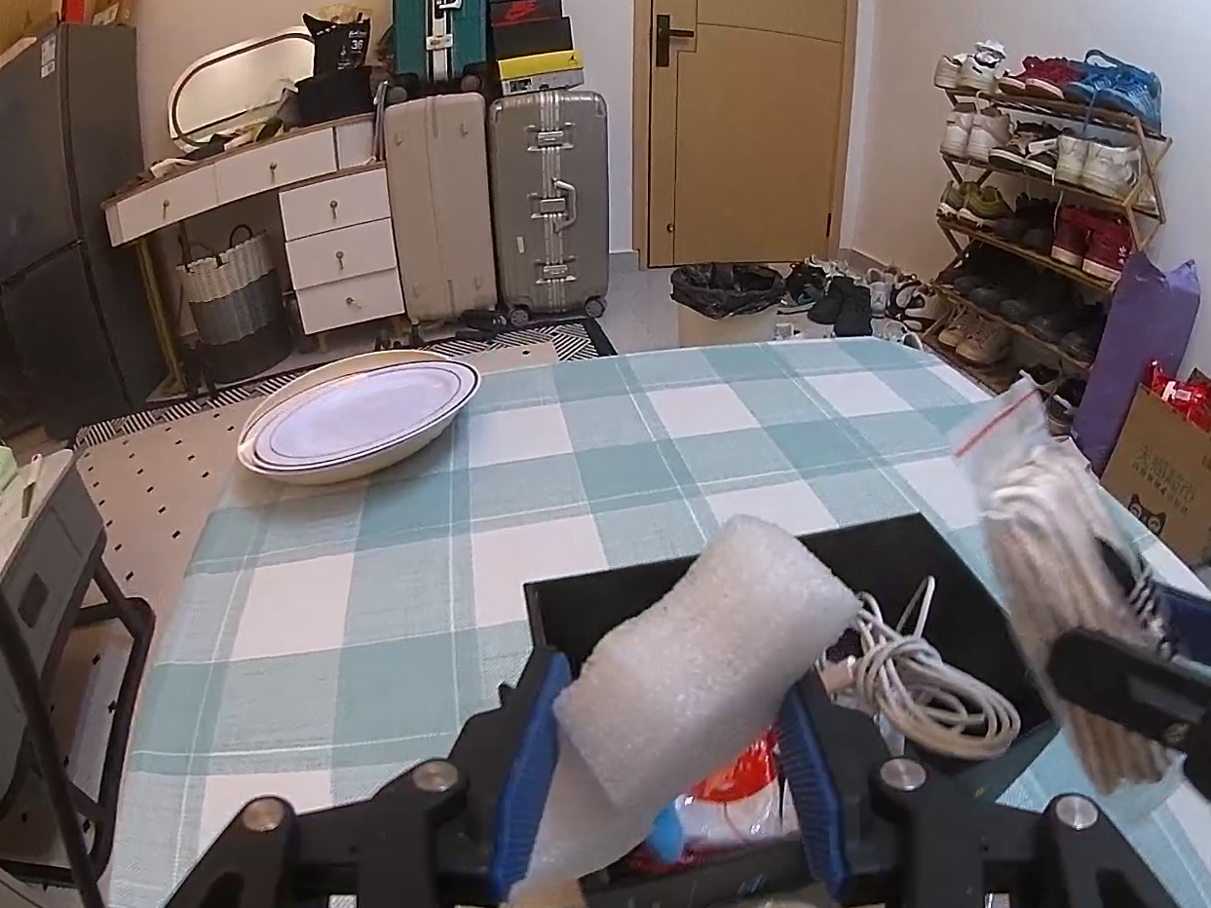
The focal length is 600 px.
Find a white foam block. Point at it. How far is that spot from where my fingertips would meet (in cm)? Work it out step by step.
Where the fingertips would meet: pixel (670, 662), depth ≈ 13.1 cm
White foam block: pixel (688, 683), depth ≈ 9.5 cm
Ahead = object depth - fingertip depth = 9.5 - 13.1 = -3.6 cm
Right of the fingertips ≈ 0.3 cm
Down from the fingertips ≈ -0.6 cm
Straight-line distance = √(ahead² + right² + down²) = √((-3.6)² + 0.3² + (-0.6)²) = 3.7 cm
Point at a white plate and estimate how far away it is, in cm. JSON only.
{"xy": [347, 419], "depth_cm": 43.1}
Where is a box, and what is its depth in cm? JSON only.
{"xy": [1181, 476], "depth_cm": 90.5}
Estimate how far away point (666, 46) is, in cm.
174.5
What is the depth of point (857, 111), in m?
2.05
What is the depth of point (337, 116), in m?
1.27
